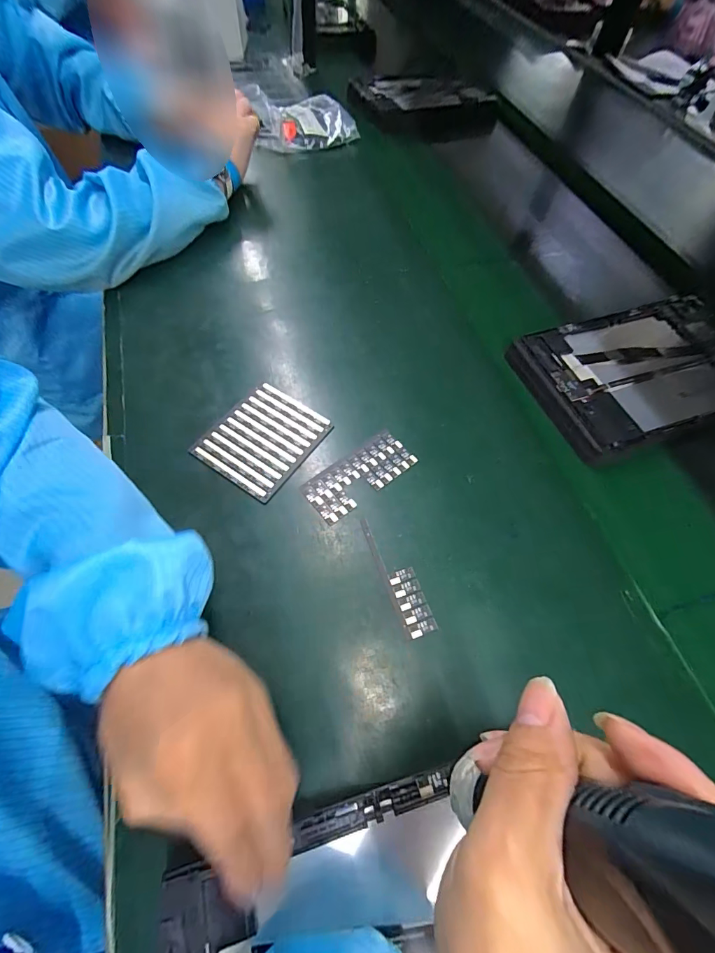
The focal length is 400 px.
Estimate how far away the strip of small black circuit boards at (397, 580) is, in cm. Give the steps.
Endpoints: (364, 521), (416, 639)
Actual size ≈ 10.1 cm
Size in pixels = √((416 − 364)² + (639 − 521)²) = 129 px
Distance = focal length × actual size / size in pixels = 400 × 10.1 / 129 = 31.3 cm
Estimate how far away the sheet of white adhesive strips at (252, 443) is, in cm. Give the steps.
Endpoints: (298, 400), (226, 479)
Actual size ≈ 9.8 cm
Size in pixels = √((298 − 226)² + (479 − 400)²) = 107 px
Distance = focal length × actual size / size in pixels = 400 × 9.8 / 107 = 36.6 cm
